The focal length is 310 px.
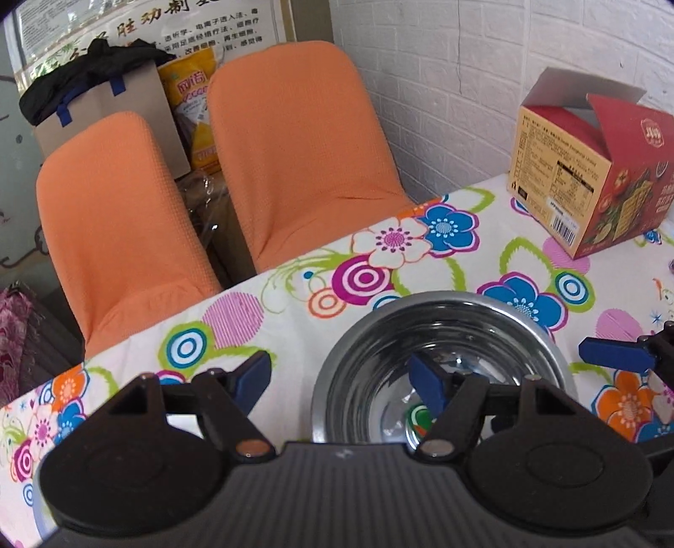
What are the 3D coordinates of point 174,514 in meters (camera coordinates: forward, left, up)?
(0.036, 0.030, -0.040)

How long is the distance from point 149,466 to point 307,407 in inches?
6.04

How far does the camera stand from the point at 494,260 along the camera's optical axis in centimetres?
25.7

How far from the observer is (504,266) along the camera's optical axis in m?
0.251

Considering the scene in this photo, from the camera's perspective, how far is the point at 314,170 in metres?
0.659

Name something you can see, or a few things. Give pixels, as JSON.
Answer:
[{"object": "shiny steel bowl", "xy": [442, 363]}]

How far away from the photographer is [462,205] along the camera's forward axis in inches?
12.18

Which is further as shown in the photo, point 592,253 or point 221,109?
point 221,109

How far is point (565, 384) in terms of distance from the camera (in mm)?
134

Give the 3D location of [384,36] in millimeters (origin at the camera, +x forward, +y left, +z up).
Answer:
(644, -96, 647)

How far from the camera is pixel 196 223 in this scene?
782 mm

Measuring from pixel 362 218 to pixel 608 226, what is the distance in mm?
525

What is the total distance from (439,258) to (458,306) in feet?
0.305

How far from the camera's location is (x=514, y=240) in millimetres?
270

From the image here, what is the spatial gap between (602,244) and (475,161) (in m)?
0.437

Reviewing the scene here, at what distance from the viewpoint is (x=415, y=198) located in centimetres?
92.1

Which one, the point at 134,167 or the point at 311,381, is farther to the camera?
the point at 134,167

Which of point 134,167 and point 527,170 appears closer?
point 527,170
